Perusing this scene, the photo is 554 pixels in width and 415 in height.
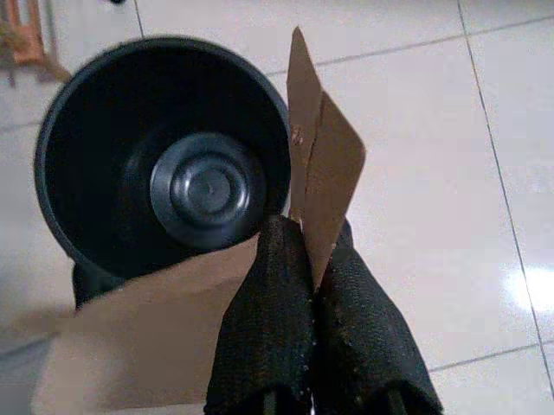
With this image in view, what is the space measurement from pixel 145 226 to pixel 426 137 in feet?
1.49

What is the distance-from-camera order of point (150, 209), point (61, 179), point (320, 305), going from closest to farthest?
point (320, 305) → point (61, 179) → point (150, 209)

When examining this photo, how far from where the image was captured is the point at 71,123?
1.083 ft

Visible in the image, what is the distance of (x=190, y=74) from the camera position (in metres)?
0.36

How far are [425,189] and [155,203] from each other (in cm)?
42.6

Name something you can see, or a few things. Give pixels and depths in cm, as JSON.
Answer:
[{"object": "black bin", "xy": [164, 173], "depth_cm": 54.1}]

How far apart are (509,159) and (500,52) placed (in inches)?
6.98

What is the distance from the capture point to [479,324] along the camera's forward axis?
1.838 ft

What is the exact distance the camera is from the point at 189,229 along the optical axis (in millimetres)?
547

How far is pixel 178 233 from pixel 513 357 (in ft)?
1.86

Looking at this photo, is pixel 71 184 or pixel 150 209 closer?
pixel 71 184

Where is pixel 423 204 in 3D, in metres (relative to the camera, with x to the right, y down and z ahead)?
(0.234, 0.000, 0.564)

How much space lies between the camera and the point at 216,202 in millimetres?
555

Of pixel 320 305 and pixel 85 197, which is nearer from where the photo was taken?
pixel 320 305

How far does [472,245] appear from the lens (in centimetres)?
56.5

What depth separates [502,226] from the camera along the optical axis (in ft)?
1.86

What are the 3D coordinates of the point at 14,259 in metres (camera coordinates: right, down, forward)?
(-0.403, 0.085, 0.533)

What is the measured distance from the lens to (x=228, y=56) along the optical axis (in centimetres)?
31.4
